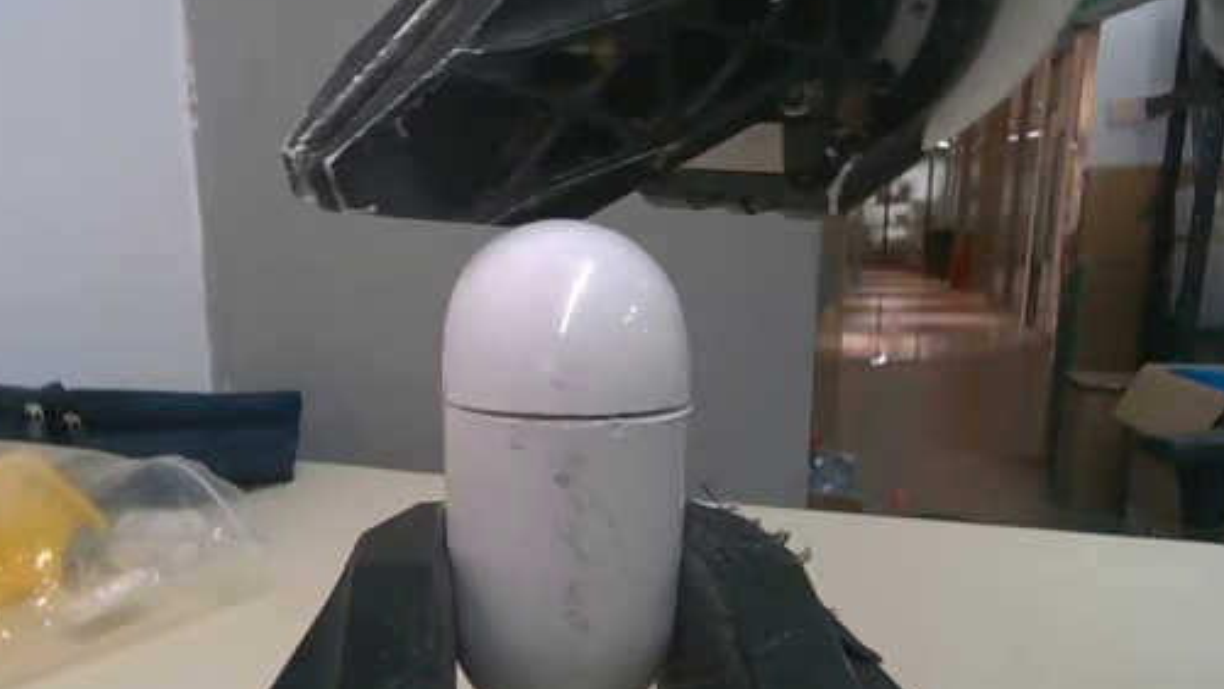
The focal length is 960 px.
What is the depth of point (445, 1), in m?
0.098
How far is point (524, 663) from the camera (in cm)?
7.9
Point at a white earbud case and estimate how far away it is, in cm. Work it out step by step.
Pixel: (568, 477)
Edge pixels: (445, 476), (682, 476)
Span in the image = 682 − 445 = 237 px
Real span ≈ 2.0 cm
Distance from the camera = focal length × real span / span in the image = 960 × 2.0 / 237 = 8.1 cm
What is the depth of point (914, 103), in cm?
14.5
